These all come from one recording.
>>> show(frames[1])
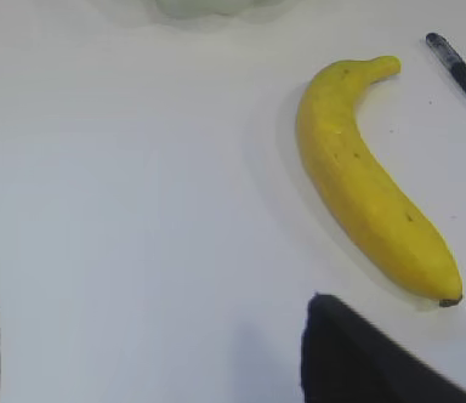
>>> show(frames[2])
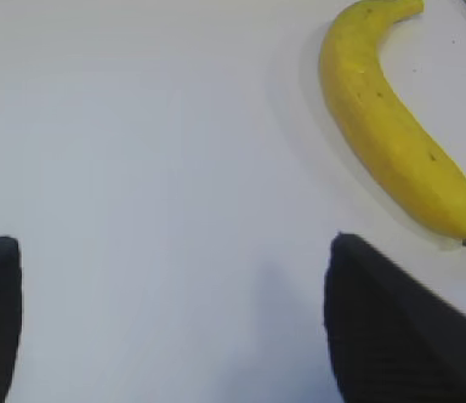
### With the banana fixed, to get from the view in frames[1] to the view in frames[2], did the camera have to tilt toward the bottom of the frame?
Yes.

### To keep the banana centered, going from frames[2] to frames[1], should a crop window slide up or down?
Down.

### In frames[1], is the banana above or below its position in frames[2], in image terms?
Below.

